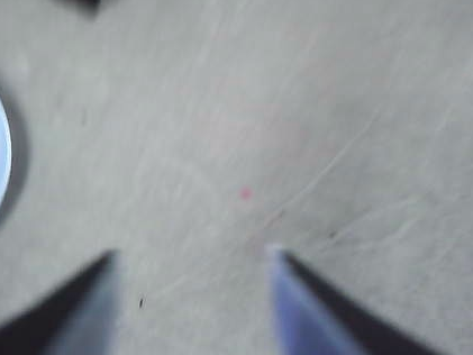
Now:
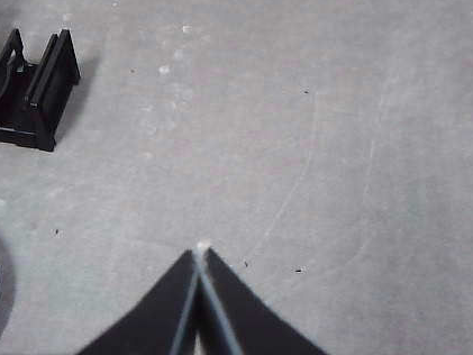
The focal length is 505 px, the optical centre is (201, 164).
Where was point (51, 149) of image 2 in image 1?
[93, 16]
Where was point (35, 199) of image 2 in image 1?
[65, 72]
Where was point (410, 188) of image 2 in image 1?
[468, 175]
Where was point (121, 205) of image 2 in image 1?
[162, 107]
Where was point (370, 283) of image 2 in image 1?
[400, 266]
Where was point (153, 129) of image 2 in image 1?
[215, 26]
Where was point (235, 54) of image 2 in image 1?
out of view
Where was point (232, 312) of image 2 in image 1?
on the gripper
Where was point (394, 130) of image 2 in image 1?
[471, 106]
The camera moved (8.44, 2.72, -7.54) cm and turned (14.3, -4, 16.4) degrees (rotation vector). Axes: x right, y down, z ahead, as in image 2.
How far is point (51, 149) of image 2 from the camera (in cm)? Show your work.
In image 1: (93, 16)
Lens distortion: small
Corrected for the turn = (93, 16) rotated by (-14.3, 4, -16.4) degrees = (114, 175)
Disparity in x = 114 - 51 = 63 px
Pixels from centre = 114 - 201 = -87 px
Depth = (focal length * move right - pixels from centre * move ahead) / disparity = (505 * 8.44 - (-87) * (-7.54)) / 63 = (4262.2 - 655.98) / 63 = 3606.22 / 63 = 57.2 cm
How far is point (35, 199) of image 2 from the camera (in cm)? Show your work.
In image 1: (65, 72)
Lens distortion: small
Corrected for the turn = (65, 72) rotated by (-14.3, 4, -16.4) degrees = (100, 234)
Disparity in x = 100 - 35 = 65 px
Pixels from centre = 100 - 201 = -101 px
Depth = (focal length * move right - pixels from centre * move ahead) / disparity = (505 * 8.44 - (-101) * (-7.54)) / 65 = (4262.2 - 761.54) / 65 = 3500.66 / 65 = 53.9 cm
